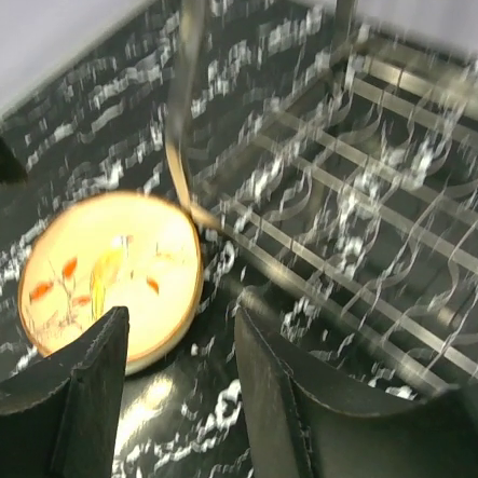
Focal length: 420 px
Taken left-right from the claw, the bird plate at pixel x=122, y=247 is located 2.6 inches to the left.
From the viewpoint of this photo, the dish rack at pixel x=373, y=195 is 18.1 inches away.
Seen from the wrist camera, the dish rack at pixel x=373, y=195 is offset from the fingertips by 8.2 inches to the right.
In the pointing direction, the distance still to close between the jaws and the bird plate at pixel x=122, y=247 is 9.1 inches.
